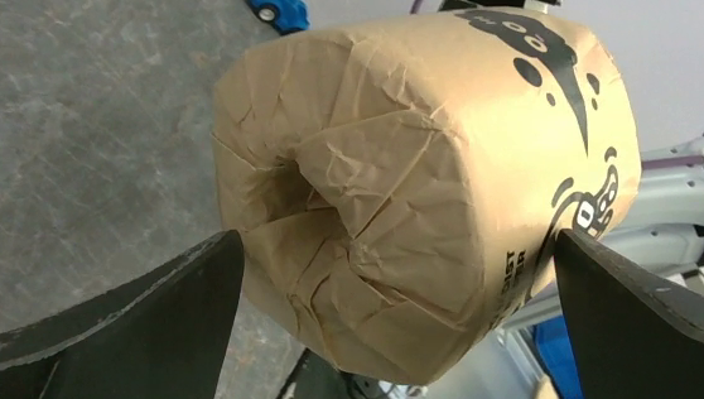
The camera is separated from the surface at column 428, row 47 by 12.4 cm.
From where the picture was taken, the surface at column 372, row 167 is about 12.0 cm away.
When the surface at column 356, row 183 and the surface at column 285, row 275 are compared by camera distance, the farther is the surface at column 285, row 275.
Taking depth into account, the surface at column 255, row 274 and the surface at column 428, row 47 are 7.9 cm apart.
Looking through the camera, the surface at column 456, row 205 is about 11.4 cm away.
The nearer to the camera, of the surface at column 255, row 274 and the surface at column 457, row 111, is the surface at column 457, row 111.
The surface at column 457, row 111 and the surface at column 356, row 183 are 2.8 cm apart.
